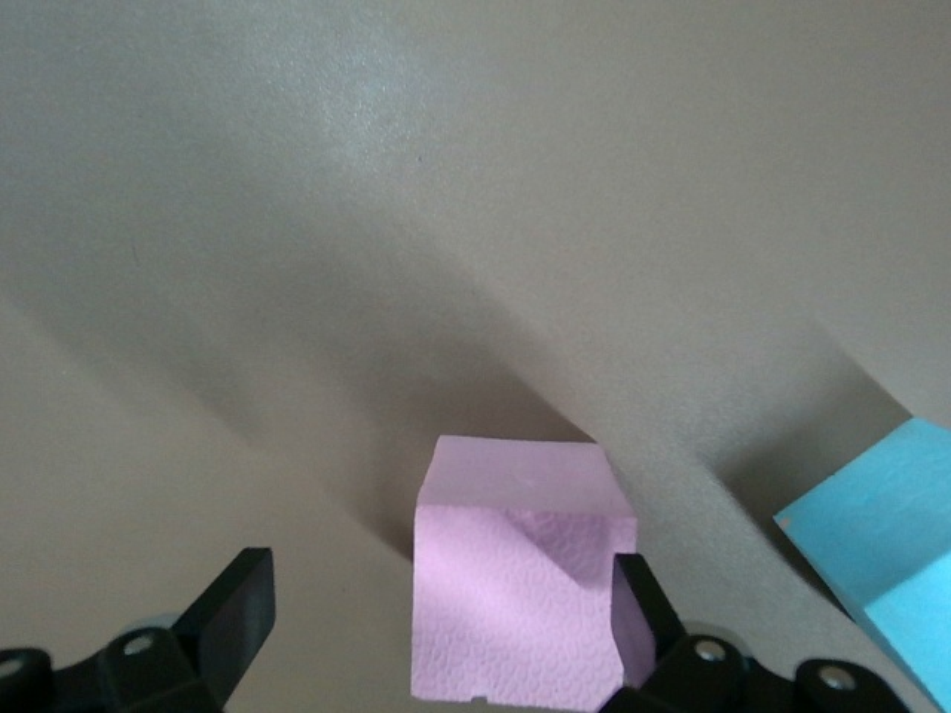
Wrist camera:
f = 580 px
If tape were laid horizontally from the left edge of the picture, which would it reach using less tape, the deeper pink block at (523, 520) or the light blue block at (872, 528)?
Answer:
the deeper pink block
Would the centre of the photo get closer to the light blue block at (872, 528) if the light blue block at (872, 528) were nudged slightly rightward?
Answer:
no
